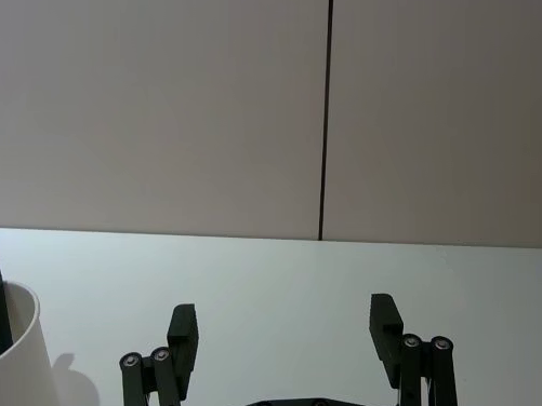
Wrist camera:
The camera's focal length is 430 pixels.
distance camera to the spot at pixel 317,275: 48 cm.
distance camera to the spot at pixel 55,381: 38 cm.
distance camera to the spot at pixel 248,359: 40 cm.
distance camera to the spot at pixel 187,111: 46 cm.
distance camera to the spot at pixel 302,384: 38 cm.
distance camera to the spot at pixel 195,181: 51 cm.
